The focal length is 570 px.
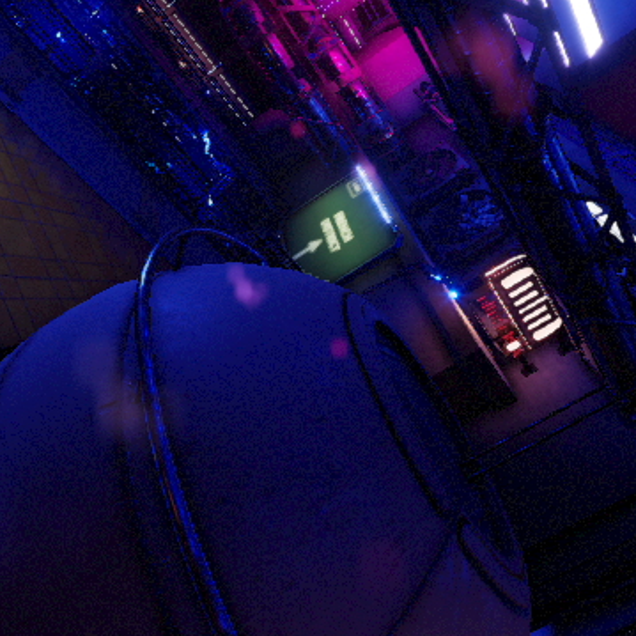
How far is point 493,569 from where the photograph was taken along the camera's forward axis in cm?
596

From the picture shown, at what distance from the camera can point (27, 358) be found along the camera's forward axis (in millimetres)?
6272

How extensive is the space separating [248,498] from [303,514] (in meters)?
0.47

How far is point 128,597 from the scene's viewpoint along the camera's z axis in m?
4.64

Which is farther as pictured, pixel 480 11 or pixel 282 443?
pixel 480 11

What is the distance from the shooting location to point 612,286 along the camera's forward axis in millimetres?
16261

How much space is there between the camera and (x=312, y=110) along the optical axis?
98.4ft

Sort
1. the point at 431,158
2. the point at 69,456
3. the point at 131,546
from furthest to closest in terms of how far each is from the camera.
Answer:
the point at 431,158 > the point at 69,456 > the point at 131,546

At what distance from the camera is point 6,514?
507cm

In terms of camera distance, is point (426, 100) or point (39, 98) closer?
point (39, 98)

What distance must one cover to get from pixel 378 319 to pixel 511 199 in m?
7.60

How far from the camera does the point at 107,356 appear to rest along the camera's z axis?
5.72 metres

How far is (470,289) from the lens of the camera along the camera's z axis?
18.5 m

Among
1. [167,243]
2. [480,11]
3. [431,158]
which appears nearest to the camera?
[167,243]

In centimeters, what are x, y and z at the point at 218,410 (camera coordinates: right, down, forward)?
(-88, 77, 525)

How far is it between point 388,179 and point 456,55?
868 inches

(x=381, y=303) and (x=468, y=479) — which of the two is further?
(x=381, y=303)

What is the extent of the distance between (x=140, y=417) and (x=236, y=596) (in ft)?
5.31

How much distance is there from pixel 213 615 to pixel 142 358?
6.40ft

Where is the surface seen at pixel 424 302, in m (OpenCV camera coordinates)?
(4.13, -0.77, 22.22)

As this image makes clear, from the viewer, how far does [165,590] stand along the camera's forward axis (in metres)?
4.64

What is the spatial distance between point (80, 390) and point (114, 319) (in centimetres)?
94

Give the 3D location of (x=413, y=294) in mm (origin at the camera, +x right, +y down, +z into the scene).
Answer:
(3853, -1077, 22971)
